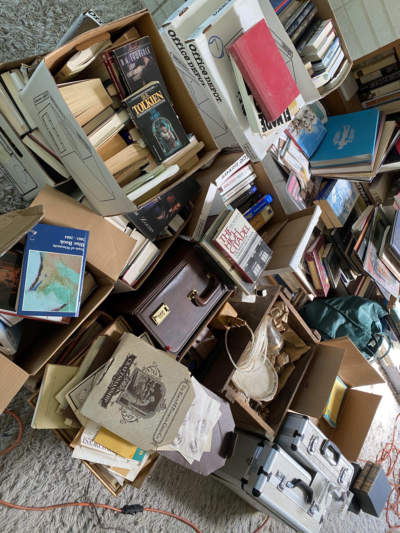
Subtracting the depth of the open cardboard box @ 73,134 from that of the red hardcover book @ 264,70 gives 23cm.
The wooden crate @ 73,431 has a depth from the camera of 106cm.
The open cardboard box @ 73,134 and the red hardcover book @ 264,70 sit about 56cm from each other.
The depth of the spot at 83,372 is 103cm.
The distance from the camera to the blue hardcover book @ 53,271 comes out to 90cm.
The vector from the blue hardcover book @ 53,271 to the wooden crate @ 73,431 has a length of 47cm.
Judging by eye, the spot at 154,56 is 100cm from the camera.
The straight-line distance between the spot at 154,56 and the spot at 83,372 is 84cm.
